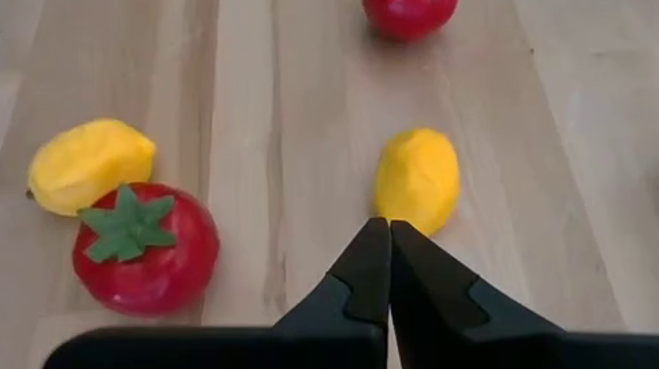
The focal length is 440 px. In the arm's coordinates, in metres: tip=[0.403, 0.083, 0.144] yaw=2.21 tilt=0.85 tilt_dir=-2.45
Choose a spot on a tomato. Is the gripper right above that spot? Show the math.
Tomato: pixel (145, 252)
Spot straight below the gripper: (385, 318)
Error right in the picture ≈ -0.110 m
Error up in the picture ≈ 0.020 m
Picture right, in the arm's axes = (cos(yaw), sin(yaw)) = (cos(2.21), sin(2.21)) = (-0.597, 0.803)
Picture up, in the arm's axes = (-sin(yaw), cos(yaw)) = (-0.803, -0.597)
Move = error right · picture right + error up · picture up = -0.110 · (-0.597, 0.803) + 0.020 · (-0.803, -0.597) = (0.050, -0.100) m
New position = tip + move = (0.403, 0.083) + (0.050, -0.100) = (0.453, -0.017) m
Length of the move = √(0.050² + (-0.100)²) = 0.112 m
Lined up (within 0.02 m)? 0.112 ≥ 0.02, so no
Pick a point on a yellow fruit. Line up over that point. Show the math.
Yellow fruit: pixel (95, 158)
Spot straight below the gripper: (385, 318)
Error right in the picture ≈ -0.157 m
Error up in the picture ≈ 0.076 m
Picture right, in the arm's axes = (cos(yaw), sin(yaw)) = (cos(2.21), sin(2.21)) = (-0.597, 0.803)
Picture up, in the arm's axes = (-sin(yaw), cos(yaw)) = (-0.803, -0.597)
Move = error right · picture right + error up · picture up = -0.157 · (-0.597, 0.803) + 0.076 · (-0.803, -0.597) = (0.033, -0.171) m
New position = tip + move = (0.403, 0.083) + (0.033, -0.171) = (0.436, -0.088) m
Length of the move = √(0.033² + (-0.171)²) = 0.174 m
Already lined up (within 0.02 m)? 0.174 ≥ 0.02, so no
